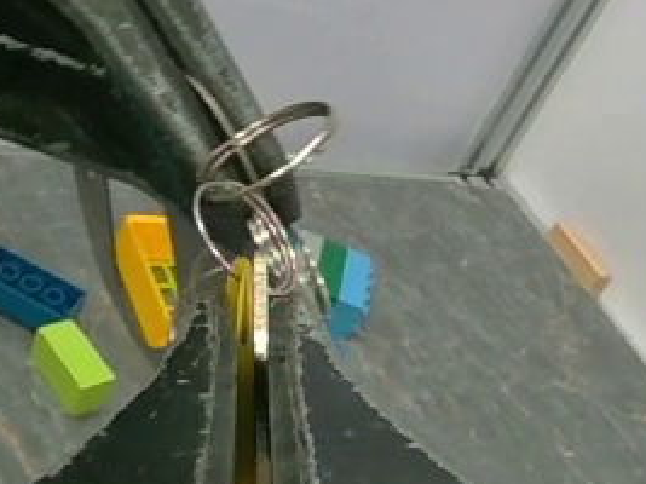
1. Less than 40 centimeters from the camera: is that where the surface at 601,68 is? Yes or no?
no
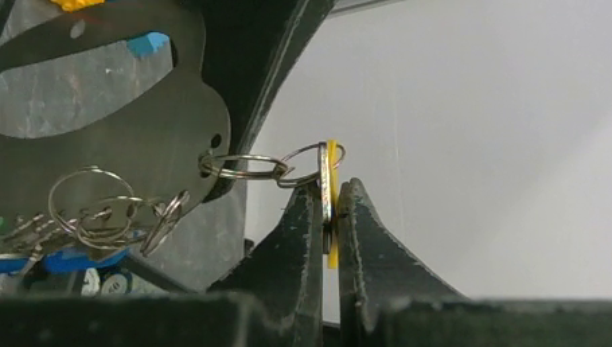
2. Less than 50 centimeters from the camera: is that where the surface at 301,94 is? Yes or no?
no
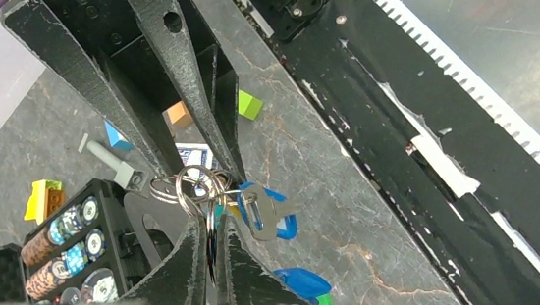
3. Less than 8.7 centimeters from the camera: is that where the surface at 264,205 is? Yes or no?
no
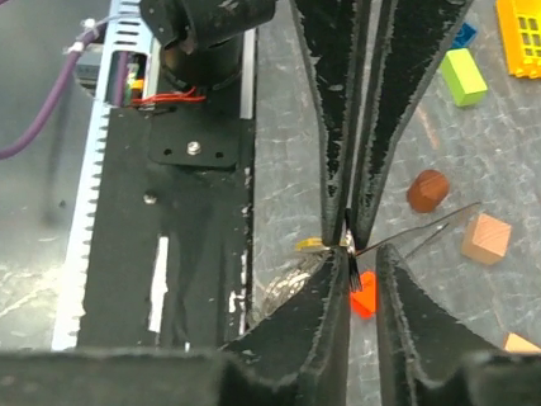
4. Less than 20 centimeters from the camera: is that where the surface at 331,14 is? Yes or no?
yes
